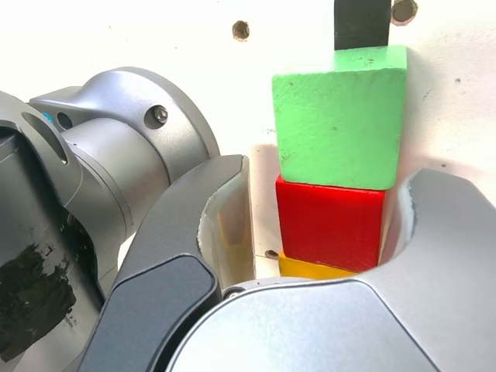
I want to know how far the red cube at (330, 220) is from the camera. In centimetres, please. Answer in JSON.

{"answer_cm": 11.7}

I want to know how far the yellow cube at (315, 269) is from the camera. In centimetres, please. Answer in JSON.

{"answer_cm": 13.2}

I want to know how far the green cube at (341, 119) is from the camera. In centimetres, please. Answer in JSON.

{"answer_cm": 9.7}

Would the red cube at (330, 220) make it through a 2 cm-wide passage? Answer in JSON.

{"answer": false}

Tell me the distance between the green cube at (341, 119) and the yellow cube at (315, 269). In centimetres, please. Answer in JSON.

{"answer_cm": 6.8}

